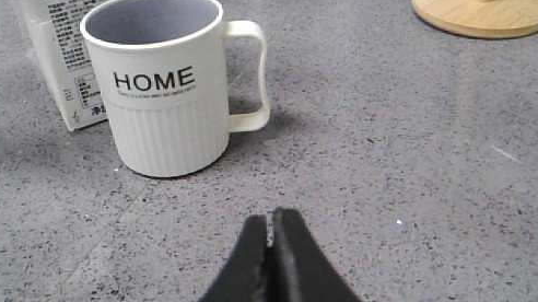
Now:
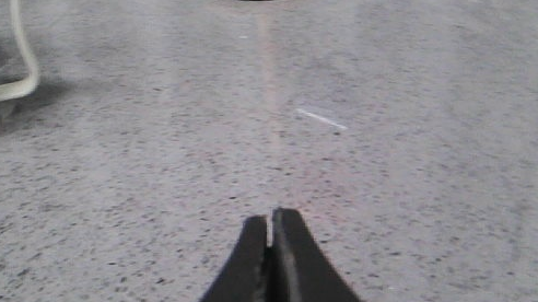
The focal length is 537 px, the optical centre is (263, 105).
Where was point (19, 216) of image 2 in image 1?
hidden
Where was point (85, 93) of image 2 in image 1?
[304, 131]
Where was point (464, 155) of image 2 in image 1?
out of view
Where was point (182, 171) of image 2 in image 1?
[399, 248]
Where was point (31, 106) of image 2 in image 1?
[258, 137]
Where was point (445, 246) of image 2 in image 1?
out of view
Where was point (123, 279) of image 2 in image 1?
out of view
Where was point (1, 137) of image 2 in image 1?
[235, 167]
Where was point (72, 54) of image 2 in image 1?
[289, 80]
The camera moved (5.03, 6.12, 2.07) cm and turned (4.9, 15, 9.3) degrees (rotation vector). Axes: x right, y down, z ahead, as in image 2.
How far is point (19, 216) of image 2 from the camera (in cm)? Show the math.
In image 1: hidden, so can't triangulate
Estimated depth: about 24.6 cm
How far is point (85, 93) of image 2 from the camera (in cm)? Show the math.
In image 1: (304, 131)
Lens distortion: small
Corrected for the turn = (304, 131) rotated by (-4.9, -15, -9.3) degrees = (170, 183)
Parallax in y = 183 - 93 = 90 px
Pixels from centre = 183 - 105 = 78 px
Depth = (focal length * move down - pixels from centre * move ahead) / parallax = (537 * 6.12 - 78 * 2.07) / 90 = (3286.44 - 161.46) / 90 = 3124.98 / 90 = 34.7 cm
